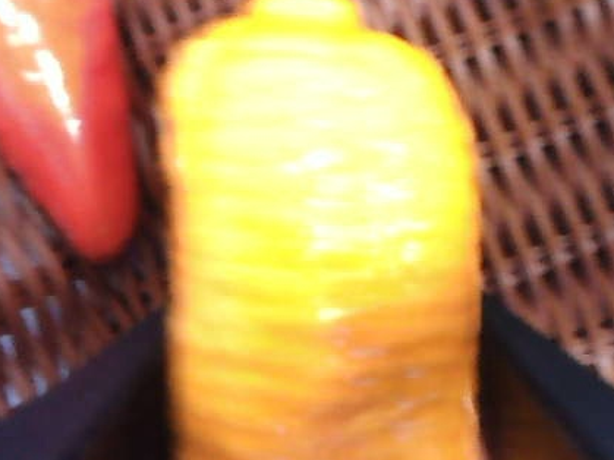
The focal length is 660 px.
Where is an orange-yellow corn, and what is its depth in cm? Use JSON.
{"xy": [320, 261], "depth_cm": 7.8}
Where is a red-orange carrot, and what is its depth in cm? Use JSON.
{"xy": [13, 12], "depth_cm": 10.9}
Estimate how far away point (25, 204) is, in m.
0.126
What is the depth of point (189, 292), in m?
0.085
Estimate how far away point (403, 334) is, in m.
0.081
